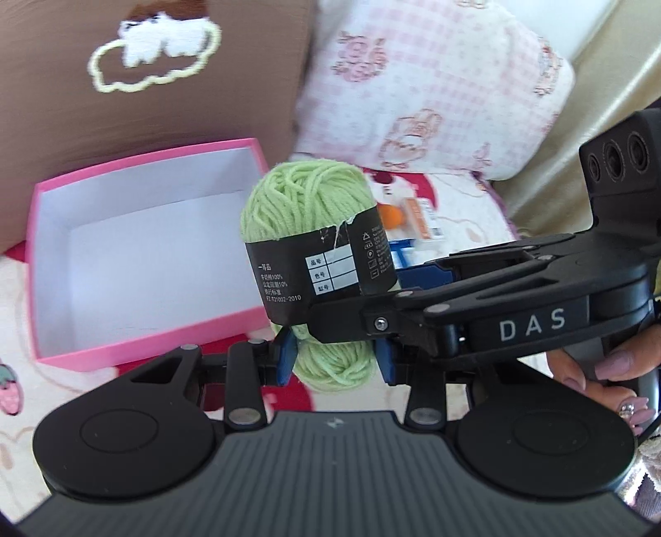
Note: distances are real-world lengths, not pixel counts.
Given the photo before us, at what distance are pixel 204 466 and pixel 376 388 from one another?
1.169 feet

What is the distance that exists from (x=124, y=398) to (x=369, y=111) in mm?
470

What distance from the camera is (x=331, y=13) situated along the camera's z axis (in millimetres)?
320

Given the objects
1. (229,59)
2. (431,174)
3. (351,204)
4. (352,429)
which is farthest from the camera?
(431,174)

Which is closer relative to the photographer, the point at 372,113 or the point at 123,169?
the point at 123,169

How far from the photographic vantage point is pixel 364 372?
139 millimetres

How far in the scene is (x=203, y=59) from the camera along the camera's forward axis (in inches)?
10.56

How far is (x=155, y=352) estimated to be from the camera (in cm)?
28.7

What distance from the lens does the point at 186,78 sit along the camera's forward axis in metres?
0.27

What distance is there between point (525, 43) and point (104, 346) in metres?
0.75

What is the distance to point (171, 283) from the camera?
34.1 cm

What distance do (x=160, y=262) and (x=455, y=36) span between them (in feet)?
1.72

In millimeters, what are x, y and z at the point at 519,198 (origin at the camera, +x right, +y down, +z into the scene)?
(593, -184, 843)

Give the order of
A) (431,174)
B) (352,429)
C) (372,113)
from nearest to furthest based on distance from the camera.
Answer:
1. (352,429)
2. (372,113)
3. (431,174)

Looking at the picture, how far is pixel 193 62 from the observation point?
0.27 m

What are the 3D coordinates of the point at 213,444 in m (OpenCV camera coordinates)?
(-0.023, 0.037, 0.049)

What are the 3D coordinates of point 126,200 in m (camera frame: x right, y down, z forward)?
(-0.270, -0.073, 0.337)

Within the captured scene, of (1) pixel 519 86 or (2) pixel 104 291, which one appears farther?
(1) pixel 519 86

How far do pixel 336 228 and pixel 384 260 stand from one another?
3.0cm

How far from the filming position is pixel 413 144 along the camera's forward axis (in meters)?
0.52

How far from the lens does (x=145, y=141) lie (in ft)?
0.98

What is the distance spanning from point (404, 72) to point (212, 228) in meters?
0.35

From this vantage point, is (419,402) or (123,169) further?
(123,169)
